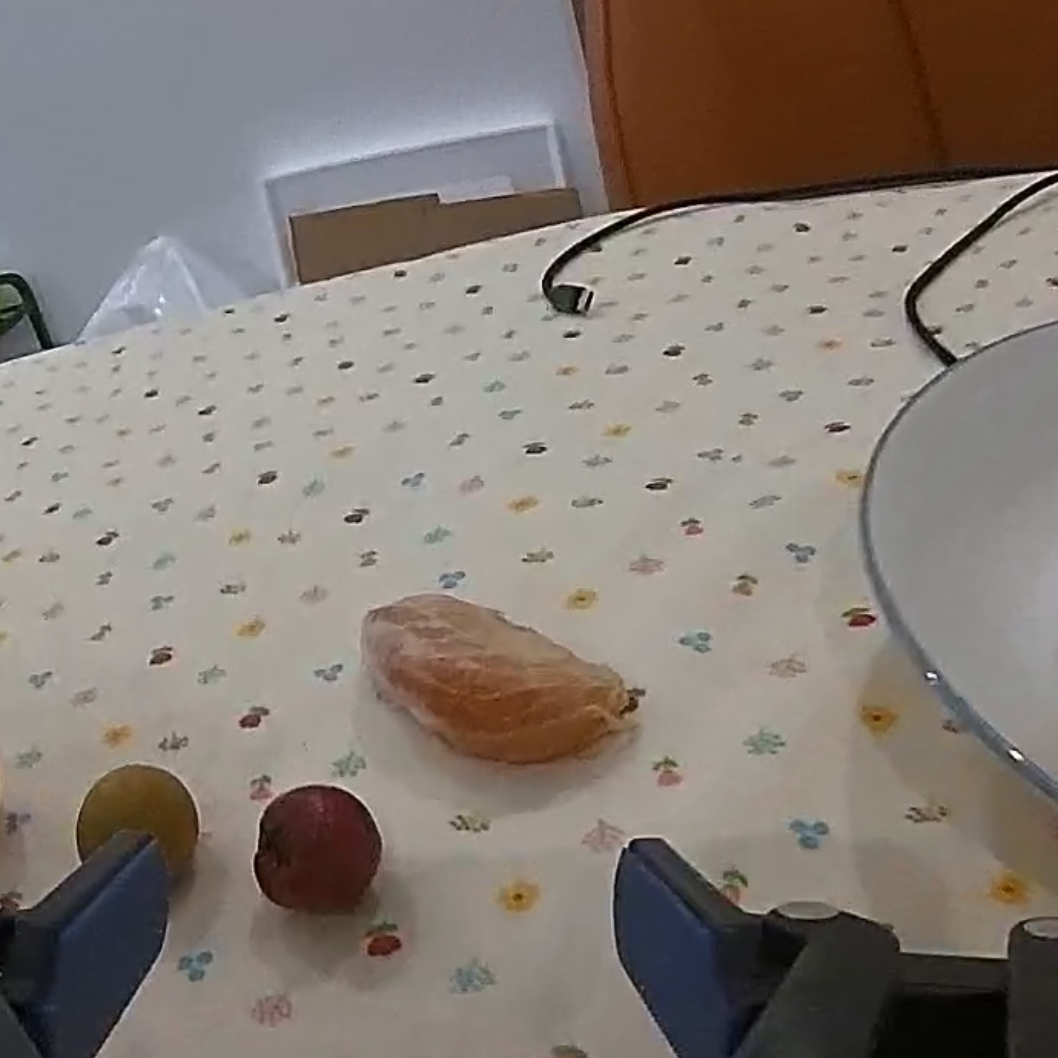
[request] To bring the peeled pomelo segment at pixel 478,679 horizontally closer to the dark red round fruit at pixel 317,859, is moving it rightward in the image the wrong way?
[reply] yes
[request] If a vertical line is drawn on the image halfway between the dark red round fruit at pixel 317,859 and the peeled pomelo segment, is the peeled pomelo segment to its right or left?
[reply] right
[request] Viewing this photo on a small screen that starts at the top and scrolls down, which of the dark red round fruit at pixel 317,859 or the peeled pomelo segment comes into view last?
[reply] the dark red round fruit
